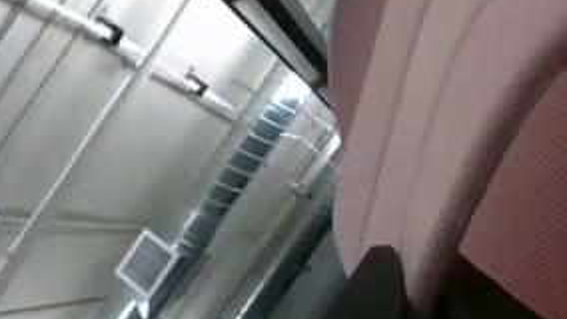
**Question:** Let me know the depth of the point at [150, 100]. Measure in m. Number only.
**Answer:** 3.58

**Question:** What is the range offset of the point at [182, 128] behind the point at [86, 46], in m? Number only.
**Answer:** 0.97

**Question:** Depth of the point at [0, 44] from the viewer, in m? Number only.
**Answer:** 2.63

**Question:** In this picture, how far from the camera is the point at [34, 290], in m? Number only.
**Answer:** 3.74

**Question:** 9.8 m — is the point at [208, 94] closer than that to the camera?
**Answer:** Yes.

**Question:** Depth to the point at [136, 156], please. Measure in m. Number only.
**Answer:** 3.79

